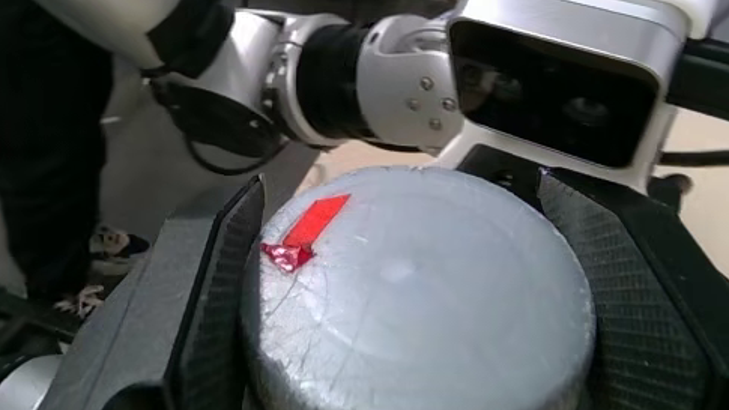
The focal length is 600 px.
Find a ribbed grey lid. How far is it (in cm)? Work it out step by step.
Position in the image: (415, 304)
Endpoints: (242, 332), (594, 332)
Size in the image = 594 - 242 = 352 px
Actual size: about 4.3 cm
Distance from the camera = focal length * actual size / size in the image = 600 * 4.3 / 352 = 7.3 cm
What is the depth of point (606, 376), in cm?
7.4
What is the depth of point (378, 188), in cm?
8.8
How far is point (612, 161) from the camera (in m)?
0.138
